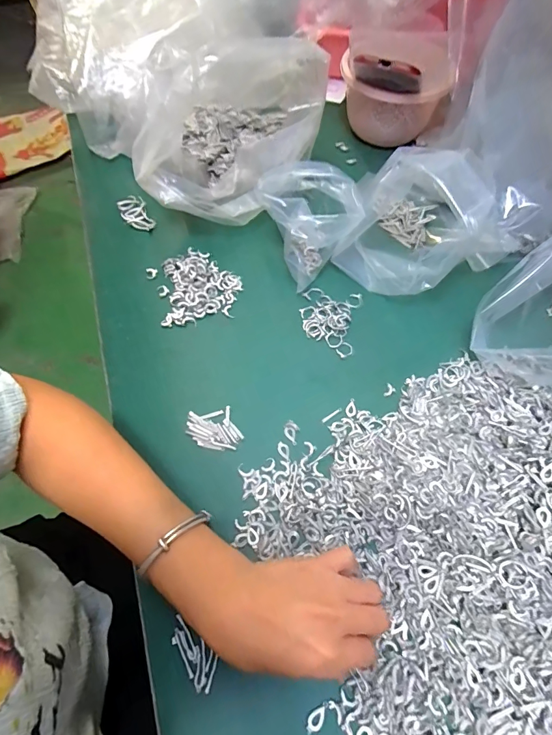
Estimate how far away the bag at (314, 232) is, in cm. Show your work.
Edge pixels: (266, 173), (311, 283)
Actual size ≈ 13.3 cm
Size in pixels = √((311 − 266)² + (283 − 173)²) = 119 px
Focal length ≈ 390 px
Distance from the camera = focal length × actual size ÷ size in pixels = 390 × 13.3 ÷ 119 = 43.6 cm
